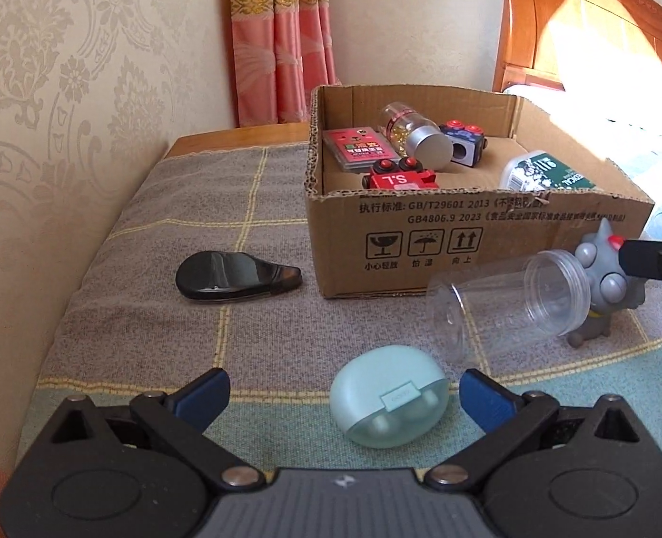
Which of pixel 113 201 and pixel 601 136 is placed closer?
pixel 113 201

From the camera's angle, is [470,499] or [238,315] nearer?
[470,499]

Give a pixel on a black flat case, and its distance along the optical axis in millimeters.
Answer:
(235,275), 234 millimeters

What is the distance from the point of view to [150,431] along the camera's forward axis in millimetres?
76

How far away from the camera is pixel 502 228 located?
0.629 ft

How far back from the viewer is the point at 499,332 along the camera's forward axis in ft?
0.575

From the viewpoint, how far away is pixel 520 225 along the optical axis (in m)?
0.191

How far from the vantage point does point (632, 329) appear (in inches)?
7.69

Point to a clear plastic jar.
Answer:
(506, 301)

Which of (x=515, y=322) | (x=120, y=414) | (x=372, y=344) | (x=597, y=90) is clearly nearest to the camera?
(x=120, y=414)

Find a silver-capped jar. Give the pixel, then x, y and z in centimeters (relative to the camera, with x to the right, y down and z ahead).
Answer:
(416,130), at (7.6, -12.6, 29.7)

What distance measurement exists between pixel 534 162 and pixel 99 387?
35.7 cm

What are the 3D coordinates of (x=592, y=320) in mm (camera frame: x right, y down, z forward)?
(169, 31, 182)

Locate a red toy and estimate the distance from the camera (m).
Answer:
(399,178), 0.248 m

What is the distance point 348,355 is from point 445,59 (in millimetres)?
1468

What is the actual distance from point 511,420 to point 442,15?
1526 millimetres

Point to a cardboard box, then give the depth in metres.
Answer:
(444,235), 0.194 metres

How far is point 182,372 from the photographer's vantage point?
0.633 ft

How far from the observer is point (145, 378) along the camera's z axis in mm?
188

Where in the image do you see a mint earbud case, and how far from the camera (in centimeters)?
(390, 408), 15.2 centimeters

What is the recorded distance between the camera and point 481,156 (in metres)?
0.346

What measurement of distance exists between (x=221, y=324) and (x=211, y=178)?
0.604 feet

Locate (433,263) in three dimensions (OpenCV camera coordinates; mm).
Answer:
(62, -4, 210)
